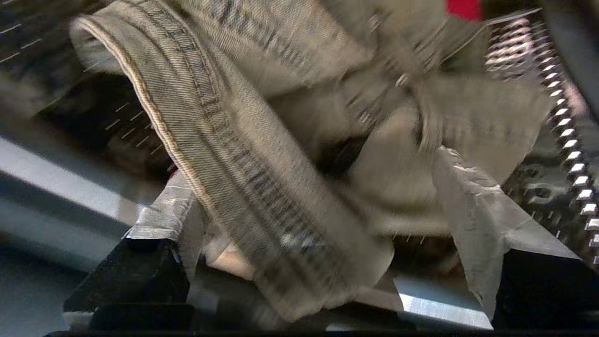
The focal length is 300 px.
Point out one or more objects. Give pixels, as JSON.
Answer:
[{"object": "pink-red scrap", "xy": [463, 7]}, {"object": "grey-beige striped garment", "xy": [244, 155]}]

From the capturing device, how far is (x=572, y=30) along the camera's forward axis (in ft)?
0.825

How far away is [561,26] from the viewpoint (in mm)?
262
